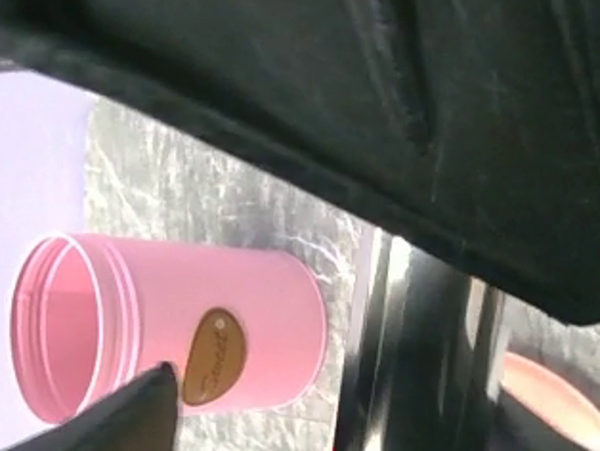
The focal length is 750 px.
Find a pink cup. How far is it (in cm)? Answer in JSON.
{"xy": [107, 308], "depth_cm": 36.3}
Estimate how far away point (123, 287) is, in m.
0.373
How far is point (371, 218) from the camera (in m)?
0.083
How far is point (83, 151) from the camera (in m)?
0.692
